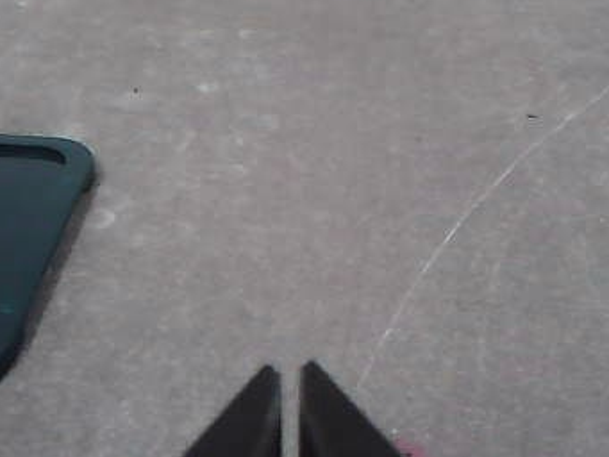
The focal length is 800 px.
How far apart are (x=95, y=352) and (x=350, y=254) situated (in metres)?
0.115

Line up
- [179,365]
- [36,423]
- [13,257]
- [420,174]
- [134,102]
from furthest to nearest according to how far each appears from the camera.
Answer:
[134,102] → [420,174] → [13,257] → [179,365] → [36,423]

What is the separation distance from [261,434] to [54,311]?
221 millimetres

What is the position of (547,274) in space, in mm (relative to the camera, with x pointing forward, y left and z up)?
(343, -102, -19)

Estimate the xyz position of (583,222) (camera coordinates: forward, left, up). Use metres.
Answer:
(0.377, -0.129, 0.003)

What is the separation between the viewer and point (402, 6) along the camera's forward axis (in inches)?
23.47

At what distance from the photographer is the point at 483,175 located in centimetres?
40.4

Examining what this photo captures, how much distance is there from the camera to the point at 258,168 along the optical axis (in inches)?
15.50

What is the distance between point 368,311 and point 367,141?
13.4cm

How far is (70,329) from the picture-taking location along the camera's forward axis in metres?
0.294

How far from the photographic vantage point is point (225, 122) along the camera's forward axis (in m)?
0.431

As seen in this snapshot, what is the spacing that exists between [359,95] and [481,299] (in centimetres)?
18.2

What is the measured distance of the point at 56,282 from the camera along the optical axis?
0.315 metres

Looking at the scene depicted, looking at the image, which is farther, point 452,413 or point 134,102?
point 134,102

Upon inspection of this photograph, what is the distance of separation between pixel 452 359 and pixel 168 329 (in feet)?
0.344

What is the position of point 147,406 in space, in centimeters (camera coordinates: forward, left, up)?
(26.8, 5.2, -5.9)

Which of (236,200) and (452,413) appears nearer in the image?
(452,413)

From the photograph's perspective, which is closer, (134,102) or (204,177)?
(204,177)

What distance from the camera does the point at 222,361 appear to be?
0.287 meters

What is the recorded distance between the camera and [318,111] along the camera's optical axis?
44.8 centimetres

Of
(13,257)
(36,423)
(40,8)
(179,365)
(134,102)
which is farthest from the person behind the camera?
(40,8)

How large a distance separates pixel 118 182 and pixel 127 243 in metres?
0.049

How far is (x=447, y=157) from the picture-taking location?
0.417 meters
